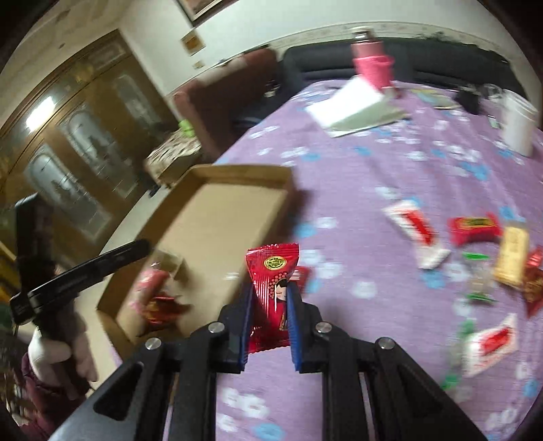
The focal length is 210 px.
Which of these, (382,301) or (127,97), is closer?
(382,301)

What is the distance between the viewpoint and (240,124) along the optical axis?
1242 mm

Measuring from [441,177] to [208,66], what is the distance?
252.0 cm

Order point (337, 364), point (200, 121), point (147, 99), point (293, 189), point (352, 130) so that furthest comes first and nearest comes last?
point (147, 99), point (200, 121), point (352, 130), point (293, 189), point (337, 364)

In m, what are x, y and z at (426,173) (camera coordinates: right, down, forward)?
(0.205, -0.078, 0.204)

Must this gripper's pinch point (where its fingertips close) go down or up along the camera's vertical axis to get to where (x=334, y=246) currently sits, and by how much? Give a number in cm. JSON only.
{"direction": "up", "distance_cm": 2.4}

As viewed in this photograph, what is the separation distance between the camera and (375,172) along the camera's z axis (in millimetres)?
239

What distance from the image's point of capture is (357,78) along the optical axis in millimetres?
350

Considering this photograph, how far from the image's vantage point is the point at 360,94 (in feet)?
1.107

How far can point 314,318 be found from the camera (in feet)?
0.288

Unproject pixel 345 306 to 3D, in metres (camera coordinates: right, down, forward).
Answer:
(0.068, 0.064, 0.168)

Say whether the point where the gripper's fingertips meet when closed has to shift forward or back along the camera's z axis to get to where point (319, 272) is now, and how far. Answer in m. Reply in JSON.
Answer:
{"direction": "forward", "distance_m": 0.068}

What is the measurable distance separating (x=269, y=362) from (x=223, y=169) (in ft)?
0.902

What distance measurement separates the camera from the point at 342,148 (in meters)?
0.292

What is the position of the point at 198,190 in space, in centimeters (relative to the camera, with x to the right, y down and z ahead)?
(-12.7, -7.8, 35.7)

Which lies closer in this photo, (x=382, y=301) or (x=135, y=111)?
(x=382, y=301)

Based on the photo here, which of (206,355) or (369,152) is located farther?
(369,152)

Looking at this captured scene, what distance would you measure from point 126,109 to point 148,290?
3.157 meters

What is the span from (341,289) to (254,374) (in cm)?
11.2

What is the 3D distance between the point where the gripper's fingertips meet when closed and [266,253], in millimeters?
24

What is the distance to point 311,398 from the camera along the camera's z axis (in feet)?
0.419

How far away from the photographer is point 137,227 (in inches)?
84.30

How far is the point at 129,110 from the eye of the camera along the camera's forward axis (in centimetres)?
208.7

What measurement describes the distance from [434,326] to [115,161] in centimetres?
323.5

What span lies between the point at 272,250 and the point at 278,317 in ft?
0.141

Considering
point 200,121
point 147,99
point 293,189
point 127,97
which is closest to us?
point 293,189

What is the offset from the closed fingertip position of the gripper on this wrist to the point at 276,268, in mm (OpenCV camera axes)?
(4, -15, -5)
